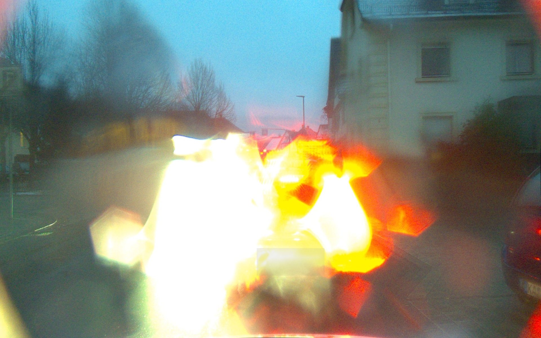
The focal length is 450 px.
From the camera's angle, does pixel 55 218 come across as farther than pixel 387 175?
No

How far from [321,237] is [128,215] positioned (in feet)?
32.6

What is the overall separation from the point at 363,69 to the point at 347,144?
8179mm

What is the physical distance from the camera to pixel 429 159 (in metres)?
16.1

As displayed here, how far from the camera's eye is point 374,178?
1710 centimetres

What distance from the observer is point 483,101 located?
16.9 m

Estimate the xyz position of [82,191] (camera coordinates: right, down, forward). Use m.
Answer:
(-9.19, 1.14, 21.68)

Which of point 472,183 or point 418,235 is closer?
point 418,235

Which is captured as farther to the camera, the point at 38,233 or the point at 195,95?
the point at 195,95

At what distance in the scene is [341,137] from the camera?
2966 cm

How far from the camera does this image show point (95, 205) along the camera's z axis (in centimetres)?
1693

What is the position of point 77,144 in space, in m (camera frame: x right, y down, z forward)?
(-14.61, -1.56, 33.66)

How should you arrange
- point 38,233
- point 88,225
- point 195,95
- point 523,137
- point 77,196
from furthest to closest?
point 195,95 → point 77,196 → point 523,137 → point 88,225 → point 38,233

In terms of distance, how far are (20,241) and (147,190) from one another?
49.0ft

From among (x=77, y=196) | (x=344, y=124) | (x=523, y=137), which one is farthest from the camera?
(x=344, y=124)

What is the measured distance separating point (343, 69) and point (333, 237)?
2041cm

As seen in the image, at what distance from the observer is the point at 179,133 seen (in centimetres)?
3781

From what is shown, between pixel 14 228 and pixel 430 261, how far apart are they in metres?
9.63

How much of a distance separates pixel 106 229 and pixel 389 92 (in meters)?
11.1

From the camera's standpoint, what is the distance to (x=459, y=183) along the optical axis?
49.8 feet

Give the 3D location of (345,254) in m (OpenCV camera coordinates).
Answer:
(0.80, 0.95, 5.15)

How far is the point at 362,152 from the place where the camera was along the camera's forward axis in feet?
66.2

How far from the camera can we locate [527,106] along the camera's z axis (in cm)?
1682
